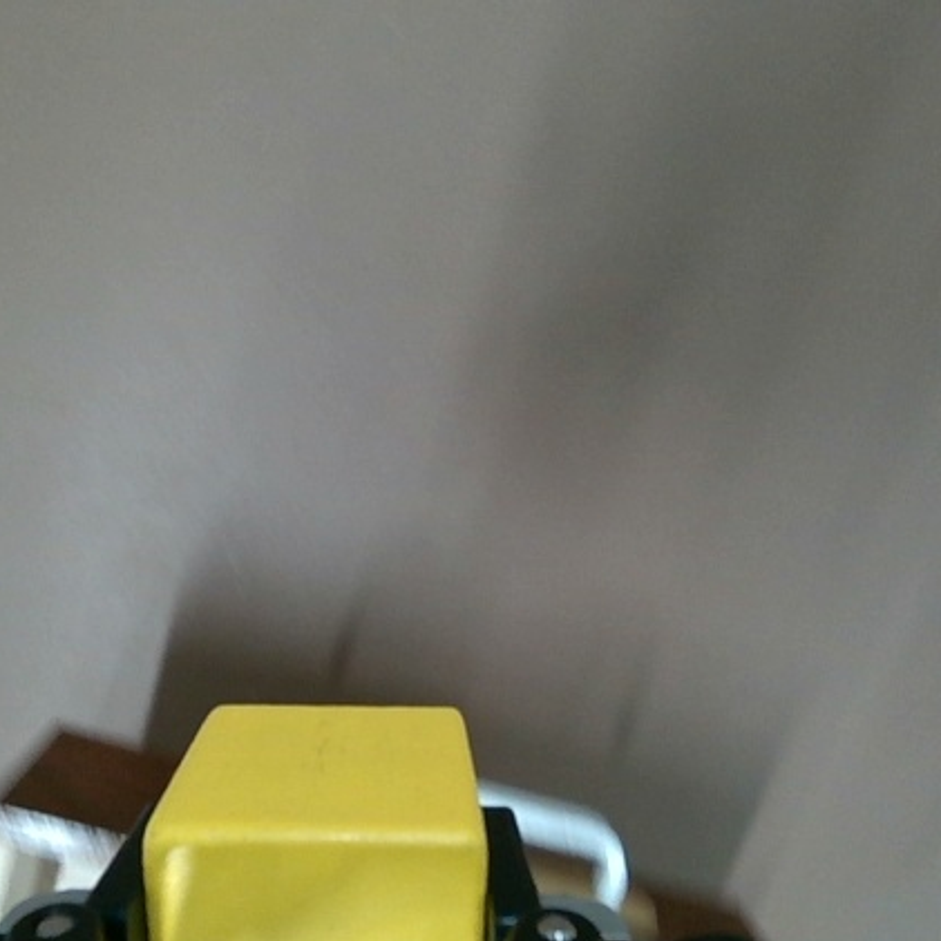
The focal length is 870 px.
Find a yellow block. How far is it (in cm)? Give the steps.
Position in the image: (314, 843)
Opposite edges: (148, 889), (483, 889)
Size in the image = 483 - 148 = 335 px
True size ≈ 5.2 cm
Distance = focal length × true size / size in the image = 870 × 5.2 / 335 = 13.5 cm
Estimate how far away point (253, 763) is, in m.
0.151
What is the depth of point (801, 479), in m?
0.465
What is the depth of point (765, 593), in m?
0.479
